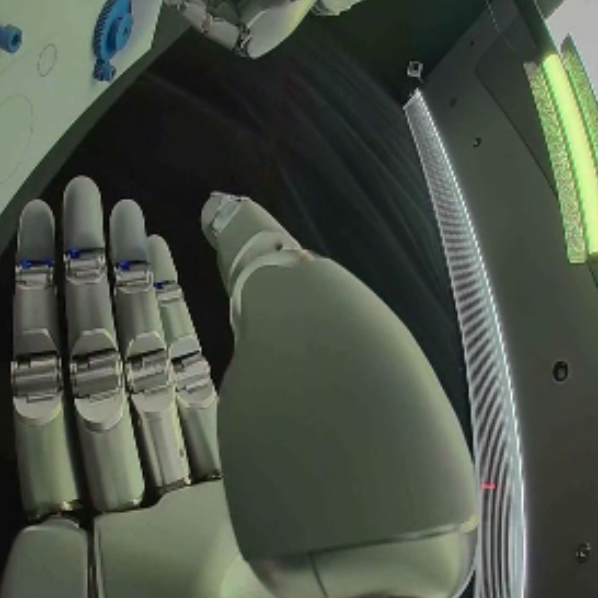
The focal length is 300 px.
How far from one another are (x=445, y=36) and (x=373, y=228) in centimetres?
266.9

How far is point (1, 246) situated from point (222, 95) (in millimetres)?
904

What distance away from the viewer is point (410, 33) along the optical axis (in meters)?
2.57

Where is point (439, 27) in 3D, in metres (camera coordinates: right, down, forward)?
(1.588, -2.270, 2.498)

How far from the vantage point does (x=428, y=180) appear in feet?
8.38

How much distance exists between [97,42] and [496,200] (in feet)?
7.73

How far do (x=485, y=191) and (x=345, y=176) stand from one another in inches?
53.62

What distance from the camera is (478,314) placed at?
179.1 centimetres

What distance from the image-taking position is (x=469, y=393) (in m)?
1.67

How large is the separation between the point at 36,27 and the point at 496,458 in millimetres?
2026

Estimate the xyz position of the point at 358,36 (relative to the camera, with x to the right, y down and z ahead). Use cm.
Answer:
(69.0, -214.5, 258.6)

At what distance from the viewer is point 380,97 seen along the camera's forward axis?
8.620 ft

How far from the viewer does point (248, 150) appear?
0.91 meters

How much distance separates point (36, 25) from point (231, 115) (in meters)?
0.87

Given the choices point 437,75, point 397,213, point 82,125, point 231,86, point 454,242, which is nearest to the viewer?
point 82,125

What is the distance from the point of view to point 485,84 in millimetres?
2130

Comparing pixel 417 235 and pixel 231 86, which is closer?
pixel 231 86

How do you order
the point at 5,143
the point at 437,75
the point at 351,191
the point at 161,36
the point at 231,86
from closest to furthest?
the point at 5,143, the point at 161,36, the point at 231,86, the point at 351,191, the point at 437,75

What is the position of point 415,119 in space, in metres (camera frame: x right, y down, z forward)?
(1.323, -1.560, 2.941)

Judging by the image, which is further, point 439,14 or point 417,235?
point 439,14

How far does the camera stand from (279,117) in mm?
1126

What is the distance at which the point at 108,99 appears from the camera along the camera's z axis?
12.85 inches

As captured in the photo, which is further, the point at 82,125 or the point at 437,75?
the point at 437,75
